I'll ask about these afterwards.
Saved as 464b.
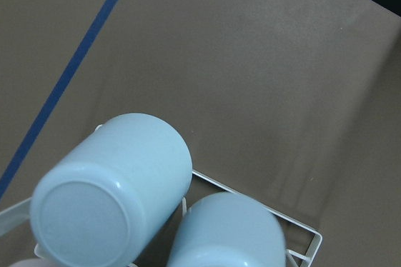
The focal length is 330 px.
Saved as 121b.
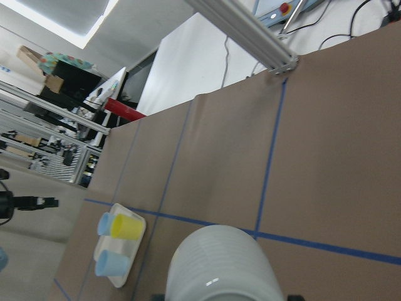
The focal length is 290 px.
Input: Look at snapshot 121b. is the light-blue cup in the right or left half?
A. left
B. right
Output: A
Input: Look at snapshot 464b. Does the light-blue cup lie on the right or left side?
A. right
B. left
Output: B
